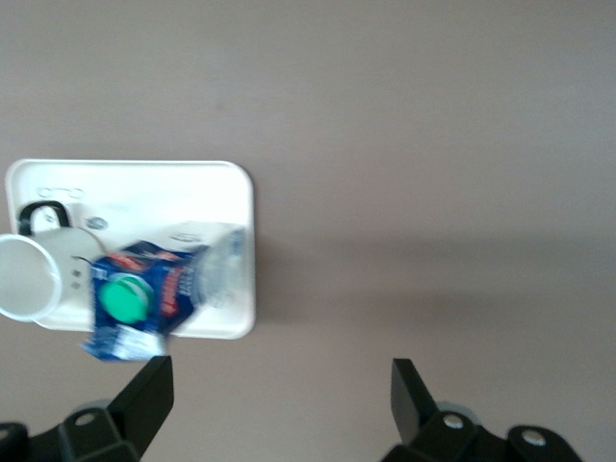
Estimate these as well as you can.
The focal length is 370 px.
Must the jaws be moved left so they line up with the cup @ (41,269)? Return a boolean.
true
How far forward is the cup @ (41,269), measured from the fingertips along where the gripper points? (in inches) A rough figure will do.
Close to 11 inches.
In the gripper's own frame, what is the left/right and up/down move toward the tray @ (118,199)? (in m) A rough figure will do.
The gripper should go 0.22 metres to the left and 0.07 metres up.
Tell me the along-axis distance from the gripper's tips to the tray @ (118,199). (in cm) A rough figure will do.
It's 31 centimetres.
